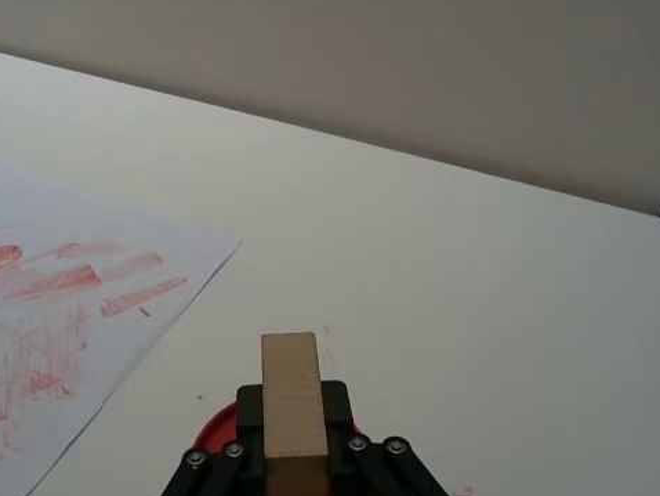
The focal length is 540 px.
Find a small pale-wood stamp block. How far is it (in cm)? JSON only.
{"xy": [293, 412], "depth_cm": 15.0}
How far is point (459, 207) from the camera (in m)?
0.317
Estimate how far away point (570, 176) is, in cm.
34.5
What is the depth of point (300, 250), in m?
0.284
